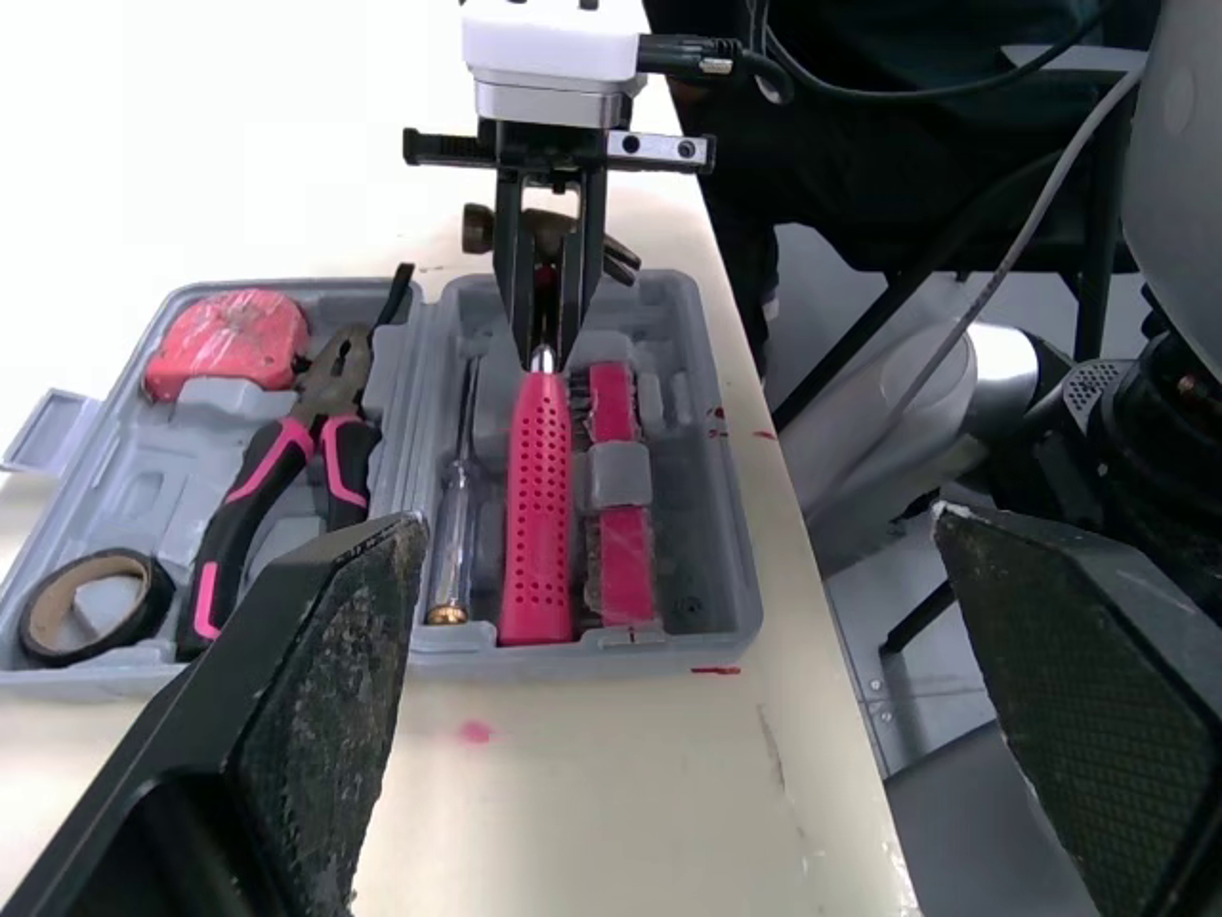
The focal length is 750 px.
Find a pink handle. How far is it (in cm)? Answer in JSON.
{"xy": [537, 616], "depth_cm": 23.4}
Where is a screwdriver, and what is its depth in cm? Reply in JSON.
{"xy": [451, 572], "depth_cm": 24.9}
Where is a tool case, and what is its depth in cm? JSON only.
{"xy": [146, 469], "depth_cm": 27.6}
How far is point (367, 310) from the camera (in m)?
0.34
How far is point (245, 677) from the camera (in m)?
0.06
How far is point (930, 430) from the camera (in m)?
0.42
